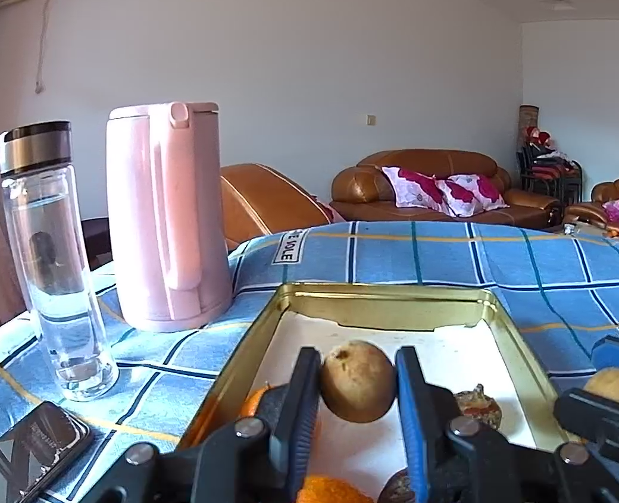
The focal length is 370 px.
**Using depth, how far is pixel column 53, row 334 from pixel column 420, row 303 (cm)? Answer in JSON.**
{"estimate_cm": 31.5}

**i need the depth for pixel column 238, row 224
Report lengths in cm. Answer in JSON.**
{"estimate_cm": 134.6}

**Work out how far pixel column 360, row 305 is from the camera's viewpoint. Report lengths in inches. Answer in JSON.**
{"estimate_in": 12.9}

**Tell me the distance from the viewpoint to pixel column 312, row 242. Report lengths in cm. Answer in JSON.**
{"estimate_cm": 45.0}

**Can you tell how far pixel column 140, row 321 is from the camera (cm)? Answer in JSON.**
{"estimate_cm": 35.3}

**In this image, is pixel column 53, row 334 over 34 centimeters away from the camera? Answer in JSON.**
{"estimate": false}

